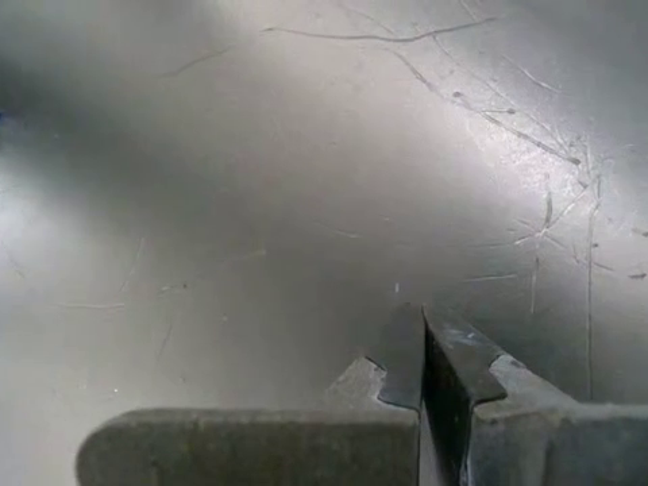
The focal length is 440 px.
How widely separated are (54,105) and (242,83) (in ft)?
0.319

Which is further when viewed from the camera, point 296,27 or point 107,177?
point 107,177

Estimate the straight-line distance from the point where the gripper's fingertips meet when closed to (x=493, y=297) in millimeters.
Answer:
35

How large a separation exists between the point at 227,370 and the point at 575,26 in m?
0.161

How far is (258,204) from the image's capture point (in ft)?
0.530

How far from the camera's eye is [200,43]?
0.180 meters

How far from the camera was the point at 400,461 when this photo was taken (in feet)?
0.115

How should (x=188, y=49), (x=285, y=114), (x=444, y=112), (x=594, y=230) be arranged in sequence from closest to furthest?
(x=594, y=230), (x=444, y=112), (x=285, y=114), (x=188, y=49)

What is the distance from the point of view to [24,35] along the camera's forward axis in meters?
0.221

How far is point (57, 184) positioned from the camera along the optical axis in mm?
202

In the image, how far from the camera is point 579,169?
0.396 feet

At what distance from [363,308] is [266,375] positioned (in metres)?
0.042

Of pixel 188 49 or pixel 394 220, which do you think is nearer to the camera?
pixel 394 220

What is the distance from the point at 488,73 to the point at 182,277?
130 mm

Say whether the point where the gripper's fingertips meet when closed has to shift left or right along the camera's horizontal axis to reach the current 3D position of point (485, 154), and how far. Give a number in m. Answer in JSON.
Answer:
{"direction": "right", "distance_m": 0.029}

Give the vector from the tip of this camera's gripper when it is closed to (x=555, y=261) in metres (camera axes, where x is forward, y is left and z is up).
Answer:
(0.013, -0.046, 0.013)

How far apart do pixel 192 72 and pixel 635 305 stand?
176 mm

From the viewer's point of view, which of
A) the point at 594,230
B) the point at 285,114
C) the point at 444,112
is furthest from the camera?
the point at 285,114

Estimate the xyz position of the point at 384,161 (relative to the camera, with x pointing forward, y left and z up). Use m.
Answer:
(0.144, -0.020, 0.027)

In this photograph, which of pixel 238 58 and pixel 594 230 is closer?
pixel 594 230

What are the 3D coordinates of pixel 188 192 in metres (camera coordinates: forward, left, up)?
(0.174, 0.052, 0.019)

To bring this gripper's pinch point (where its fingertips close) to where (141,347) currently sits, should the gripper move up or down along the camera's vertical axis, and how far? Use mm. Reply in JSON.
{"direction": "down", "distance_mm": 22}

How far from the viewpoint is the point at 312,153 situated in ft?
0.509

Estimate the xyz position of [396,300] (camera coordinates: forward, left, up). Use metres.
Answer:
(0.138, -0.023, -0.018)

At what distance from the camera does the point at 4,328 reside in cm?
20.5

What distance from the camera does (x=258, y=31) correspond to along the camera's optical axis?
17.0 cm

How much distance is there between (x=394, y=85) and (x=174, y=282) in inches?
4.27
